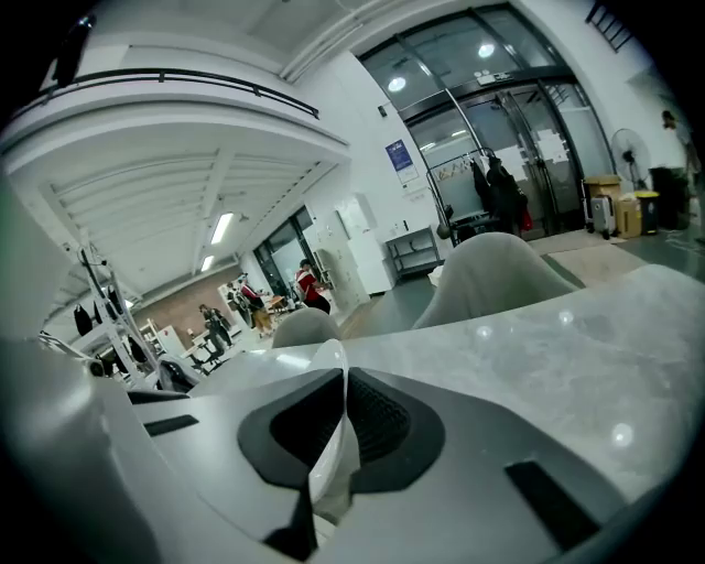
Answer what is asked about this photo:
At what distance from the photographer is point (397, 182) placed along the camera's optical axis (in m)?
2.33

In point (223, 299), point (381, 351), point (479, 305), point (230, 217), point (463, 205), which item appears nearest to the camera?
point (381, 351)

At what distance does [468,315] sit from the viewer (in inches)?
18.02

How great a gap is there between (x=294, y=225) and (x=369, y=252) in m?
2.50

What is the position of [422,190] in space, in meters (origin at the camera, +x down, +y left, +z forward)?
(-1.474, -1.137, 2.198)

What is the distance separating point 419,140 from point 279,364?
337.8cm

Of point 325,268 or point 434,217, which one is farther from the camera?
point 325,268

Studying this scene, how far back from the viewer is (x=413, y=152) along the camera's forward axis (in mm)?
2025

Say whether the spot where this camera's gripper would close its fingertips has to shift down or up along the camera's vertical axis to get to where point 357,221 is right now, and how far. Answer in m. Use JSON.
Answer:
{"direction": "up", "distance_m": 1.116}

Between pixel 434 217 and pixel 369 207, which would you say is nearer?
pixel 434 217

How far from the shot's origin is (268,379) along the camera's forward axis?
0.30 metres

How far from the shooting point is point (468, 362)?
0.527 ft

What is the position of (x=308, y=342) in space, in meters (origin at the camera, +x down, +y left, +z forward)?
(0.145, 0.101, 0.416)

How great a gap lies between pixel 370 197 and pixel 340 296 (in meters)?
1.92

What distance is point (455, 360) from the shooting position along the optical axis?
17.4cm

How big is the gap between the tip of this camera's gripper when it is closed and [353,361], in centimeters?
17.4

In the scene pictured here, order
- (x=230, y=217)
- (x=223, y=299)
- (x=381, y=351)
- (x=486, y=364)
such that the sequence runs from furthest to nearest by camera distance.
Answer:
1. (x=223, y=299)
2. (x=230, y=217)
3. (x=381, y=351)
4. (x=486, y=364)

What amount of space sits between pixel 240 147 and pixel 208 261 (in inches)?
147.06

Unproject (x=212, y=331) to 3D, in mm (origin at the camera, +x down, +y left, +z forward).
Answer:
(973, 2971, 2980)

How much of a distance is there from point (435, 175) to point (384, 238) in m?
1.29

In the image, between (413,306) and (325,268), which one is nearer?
(413,306)

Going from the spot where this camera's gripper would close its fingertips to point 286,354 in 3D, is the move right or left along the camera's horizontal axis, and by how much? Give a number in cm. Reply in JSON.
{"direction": "left", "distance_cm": 14.4}

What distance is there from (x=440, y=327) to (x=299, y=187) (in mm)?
3817

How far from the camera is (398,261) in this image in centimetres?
276.6

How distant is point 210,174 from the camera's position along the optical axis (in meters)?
1.55

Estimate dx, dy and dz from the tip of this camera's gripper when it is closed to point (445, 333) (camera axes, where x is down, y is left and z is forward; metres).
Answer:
(0.018, -0.156, 0.121)

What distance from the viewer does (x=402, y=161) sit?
215.5cm
